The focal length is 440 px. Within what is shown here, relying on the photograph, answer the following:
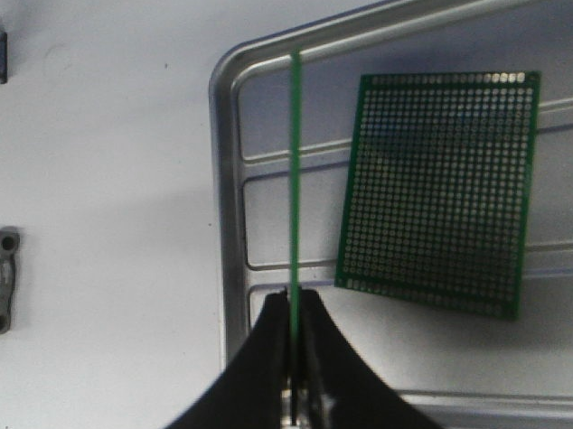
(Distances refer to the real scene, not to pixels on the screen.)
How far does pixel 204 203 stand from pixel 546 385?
14.3 centimetres

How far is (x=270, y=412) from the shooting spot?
0.066 metres

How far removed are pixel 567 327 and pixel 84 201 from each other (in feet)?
0.697

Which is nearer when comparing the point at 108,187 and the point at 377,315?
the point at 377,315

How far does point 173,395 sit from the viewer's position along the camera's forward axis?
0.642 feet

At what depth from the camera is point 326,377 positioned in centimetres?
7.6

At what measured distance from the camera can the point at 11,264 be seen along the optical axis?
0.237 metres

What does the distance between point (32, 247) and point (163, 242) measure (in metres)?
0.084

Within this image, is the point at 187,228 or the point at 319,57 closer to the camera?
the point at 319,57

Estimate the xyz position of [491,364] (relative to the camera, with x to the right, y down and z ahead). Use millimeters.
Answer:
(66, 48, 146)

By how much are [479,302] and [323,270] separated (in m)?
0.055

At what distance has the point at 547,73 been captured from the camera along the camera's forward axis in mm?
148

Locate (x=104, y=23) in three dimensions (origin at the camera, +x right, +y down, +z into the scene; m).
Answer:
(-0.096, -0.101, 0.235)

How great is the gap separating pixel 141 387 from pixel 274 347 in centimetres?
14.2

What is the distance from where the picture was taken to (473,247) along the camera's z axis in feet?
0.494

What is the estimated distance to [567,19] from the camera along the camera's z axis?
0.147 meters

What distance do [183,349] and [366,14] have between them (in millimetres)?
157

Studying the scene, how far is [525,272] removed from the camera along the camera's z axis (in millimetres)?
145

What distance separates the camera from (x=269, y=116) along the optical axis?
18.7 centimetres

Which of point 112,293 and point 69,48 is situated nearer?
point 112,293

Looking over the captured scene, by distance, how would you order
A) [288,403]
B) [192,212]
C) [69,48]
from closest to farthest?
[288,403] < [192,212] < [69,48]

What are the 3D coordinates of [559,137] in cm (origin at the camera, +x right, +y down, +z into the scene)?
(8.8, -2.5, 14.5)

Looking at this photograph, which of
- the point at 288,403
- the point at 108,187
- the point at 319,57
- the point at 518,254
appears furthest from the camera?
the point at 108,187
